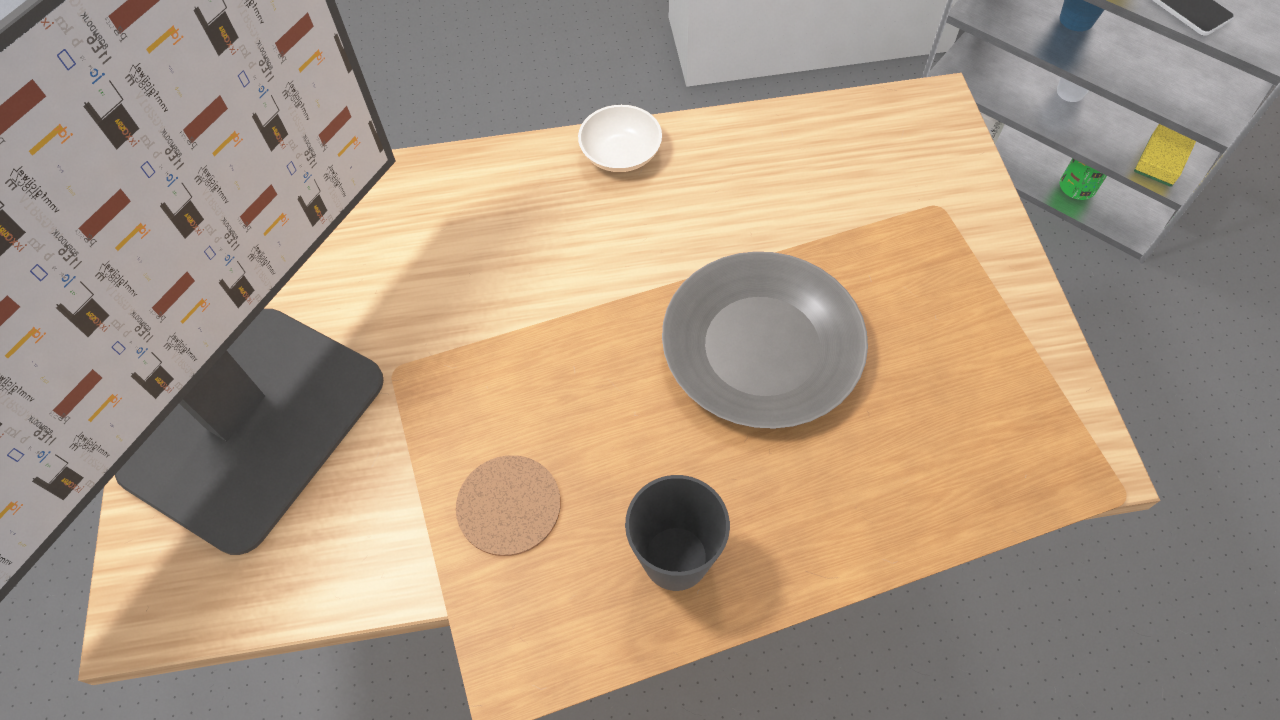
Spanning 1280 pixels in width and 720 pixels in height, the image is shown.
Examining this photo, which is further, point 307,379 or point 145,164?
point 307,379

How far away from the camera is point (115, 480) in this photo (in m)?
0.849

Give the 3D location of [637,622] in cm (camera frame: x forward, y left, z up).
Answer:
(77.3, 0.2, -22.4)

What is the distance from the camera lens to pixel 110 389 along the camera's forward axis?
2.252 ft

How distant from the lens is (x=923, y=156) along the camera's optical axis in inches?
40.08

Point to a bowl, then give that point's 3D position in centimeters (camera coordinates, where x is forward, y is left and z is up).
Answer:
(620, 138), at (103.5, 2.2, 25.3)

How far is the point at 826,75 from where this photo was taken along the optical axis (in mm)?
2152

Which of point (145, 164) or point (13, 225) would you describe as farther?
point (145, 164)

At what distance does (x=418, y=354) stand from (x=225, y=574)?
0.265 meters

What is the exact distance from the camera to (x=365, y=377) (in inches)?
34.84

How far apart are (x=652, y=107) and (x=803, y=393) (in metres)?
1.400

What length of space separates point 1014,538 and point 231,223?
0.713m

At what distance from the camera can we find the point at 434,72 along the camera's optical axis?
7.165 ft

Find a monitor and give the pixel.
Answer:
(172, 259)

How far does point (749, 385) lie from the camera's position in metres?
0.875

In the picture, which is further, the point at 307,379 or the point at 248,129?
the point at 307,379

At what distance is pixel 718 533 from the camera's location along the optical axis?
0.745 metres

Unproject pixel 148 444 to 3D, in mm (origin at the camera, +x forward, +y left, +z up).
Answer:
(855, 464, -80)

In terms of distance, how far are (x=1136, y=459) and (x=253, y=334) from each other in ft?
2.817
